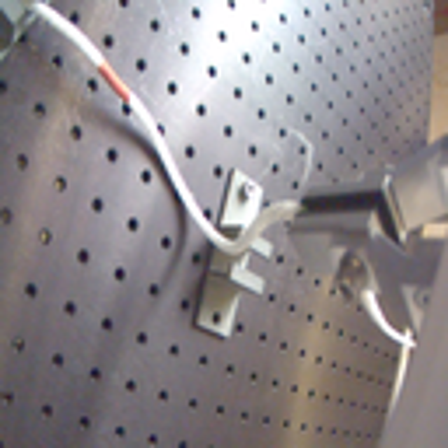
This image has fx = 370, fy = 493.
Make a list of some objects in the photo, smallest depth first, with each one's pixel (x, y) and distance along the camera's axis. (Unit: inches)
1. perforated metal board: [103, 264], 8.2 in
2. metal bracket: [225, 281], 9.8 in

